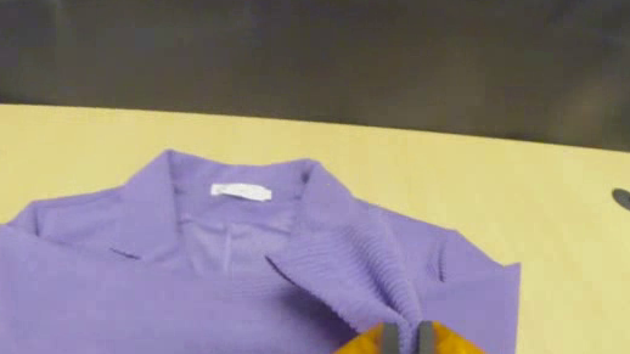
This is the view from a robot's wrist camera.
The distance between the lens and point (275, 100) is 51.8 centimeters.
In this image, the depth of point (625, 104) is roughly 46.6 centimeters.
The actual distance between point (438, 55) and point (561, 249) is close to 30.9 centimeters.
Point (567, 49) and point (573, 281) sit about 35.4 centimeters from each other.
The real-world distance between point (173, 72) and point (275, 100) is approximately 15.4 centimeters.
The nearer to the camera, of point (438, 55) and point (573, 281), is point (573, 281).
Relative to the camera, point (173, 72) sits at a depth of 50.1 centimeters.
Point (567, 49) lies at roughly 42.1 centimeters from the camera.
